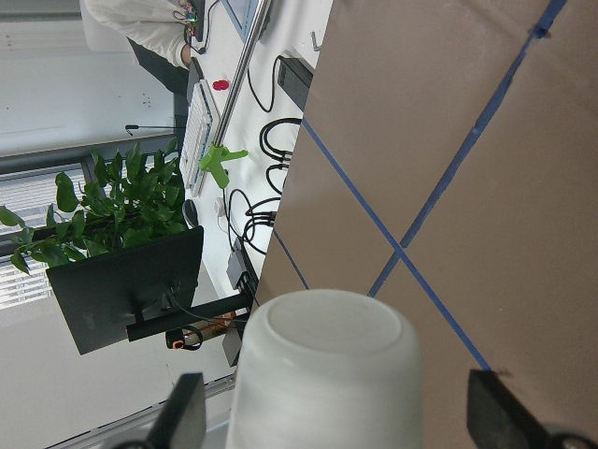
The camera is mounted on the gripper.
Query: For the fingers to point straight at the white cup, how much horizontal and vertical travel is needed? Answer in a sentence.
Result: Move the gripper 0.004m to the left and 0.019m up.
